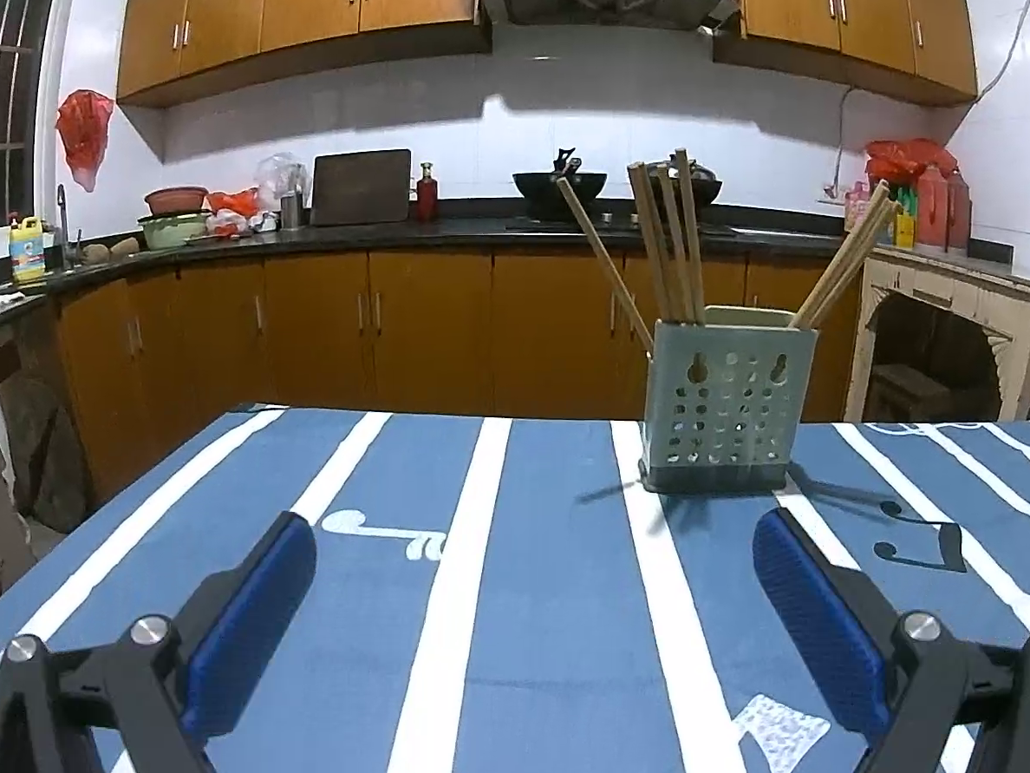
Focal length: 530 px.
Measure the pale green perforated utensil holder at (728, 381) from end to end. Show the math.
True size ≈ 15.8 cm
Edges: (719, 492), (736, 306)
Size in the image = √((736 - 719)² + (492 - 306)²) = 187 px
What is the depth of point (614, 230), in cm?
156.3
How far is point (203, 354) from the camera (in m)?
1.651
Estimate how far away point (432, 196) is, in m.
1.963
